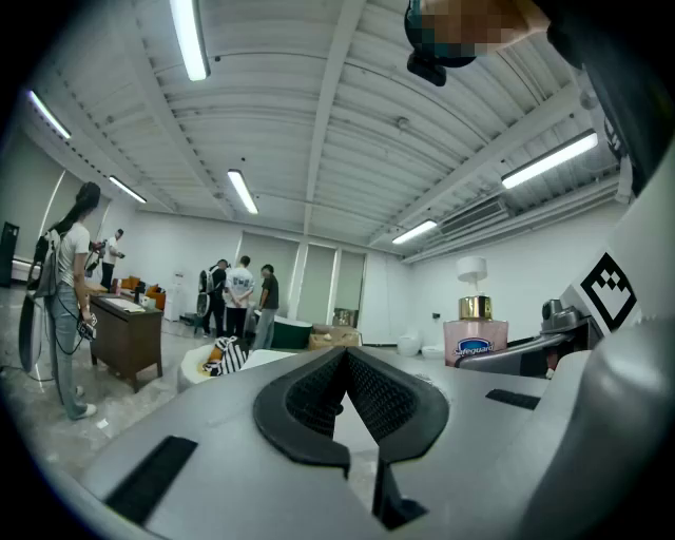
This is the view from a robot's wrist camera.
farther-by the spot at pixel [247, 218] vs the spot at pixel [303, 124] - 2.1 m
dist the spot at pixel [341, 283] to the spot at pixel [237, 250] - 2.7 m
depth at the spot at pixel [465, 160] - 1.3 m
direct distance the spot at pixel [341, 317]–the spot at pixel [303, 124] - 3.8 m
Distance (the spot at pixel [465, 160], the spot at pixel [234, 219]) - 4.5 m
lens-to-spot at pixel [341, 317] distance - 3.9 m
